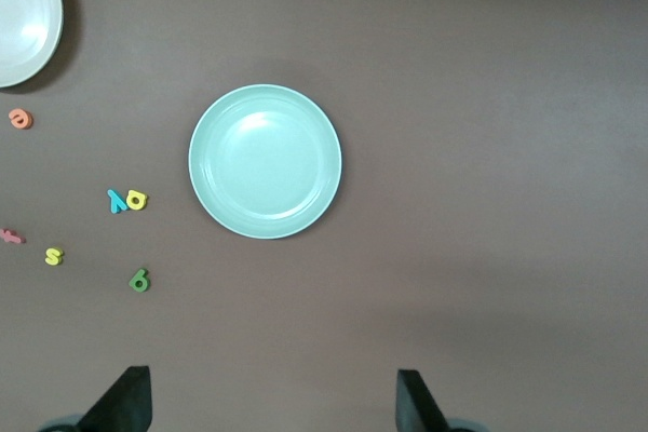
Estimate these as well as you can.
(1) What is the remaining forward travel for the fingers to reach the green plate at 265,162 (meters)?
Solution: 0.411
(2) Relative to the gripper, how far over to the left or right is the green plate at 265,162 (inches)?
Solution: left: 1.5
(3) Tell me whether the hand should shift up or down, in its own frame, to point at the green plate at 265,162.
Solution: up
